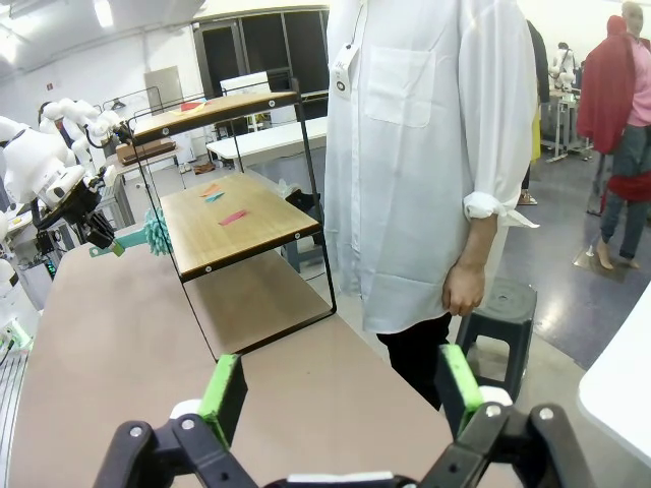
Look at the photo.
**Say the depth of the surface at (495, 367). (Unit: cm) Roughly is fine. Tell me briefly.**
In camera coordinates, the surface at (495, 367) has a depth of 134 cm.

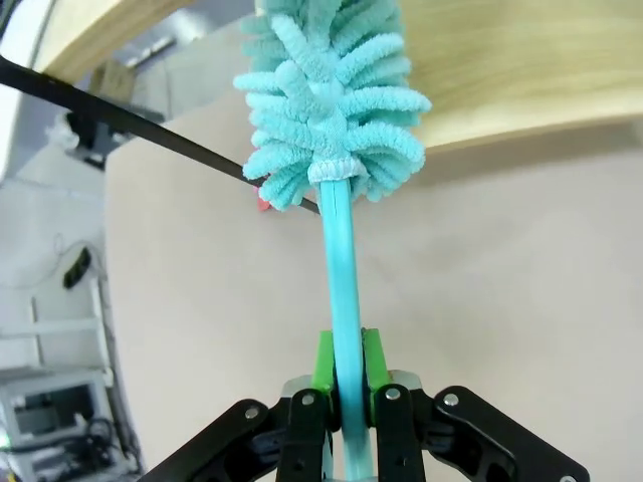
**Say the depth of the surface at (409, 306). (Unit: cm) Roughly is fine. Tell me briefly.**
In camera coordinates, the surface at (409, 306) has a depth of 37 cm.

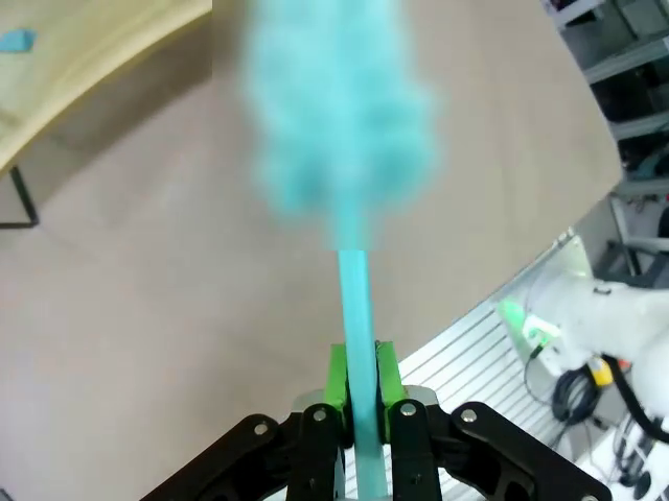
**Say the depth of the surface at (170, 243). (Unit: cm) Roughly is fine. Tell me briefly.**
In camera coordinates, the surface at (170, 243) has a depth of 40 cm.

